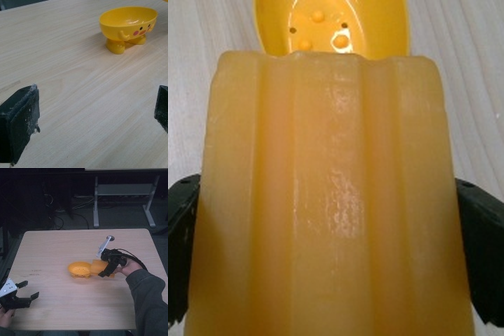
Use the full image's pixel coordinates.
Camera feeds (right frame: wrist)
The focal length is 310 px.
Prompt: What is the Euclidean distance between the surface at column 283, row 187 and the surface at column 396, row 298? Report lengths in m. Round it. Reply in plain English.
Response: Around 0.04 m.

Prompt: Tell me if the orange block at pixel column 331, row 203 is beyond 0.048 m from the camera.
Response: yes

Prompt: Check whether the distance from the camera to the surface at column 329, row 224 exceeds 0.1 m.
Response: no

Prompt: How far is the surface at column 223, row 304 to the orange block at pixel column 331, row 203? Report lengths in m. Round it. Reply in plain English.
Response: Around 0.03 m, point to point.

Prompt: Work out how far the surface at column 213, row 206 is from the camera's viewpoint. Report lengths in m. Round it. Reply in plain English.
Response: The camera is 0.07 m from the surface at column 213, row 206.

